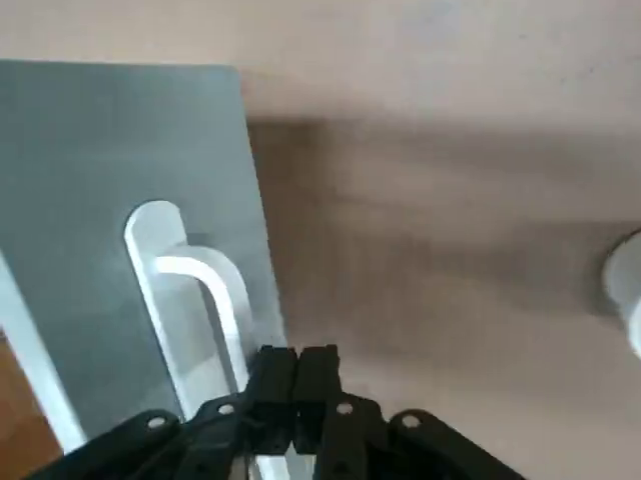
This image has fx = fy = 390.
Is pixel x=119, y=40 in front of pixel x=375, y=21, as seen from the camera? Format: JSON
Answer:
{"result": false}
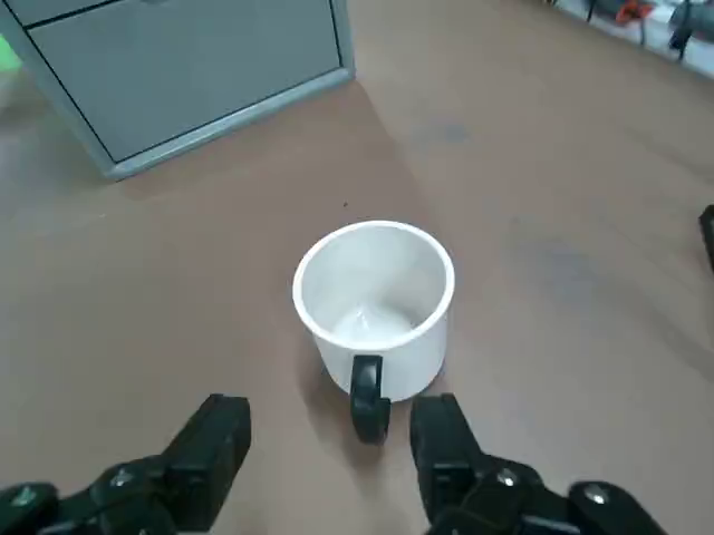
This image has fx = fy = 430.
Is pixel x=167, y=17 in front of the white cup at pixel x=378, y=301, as seen from the camera? Format: JSON
Answer:
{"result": false}
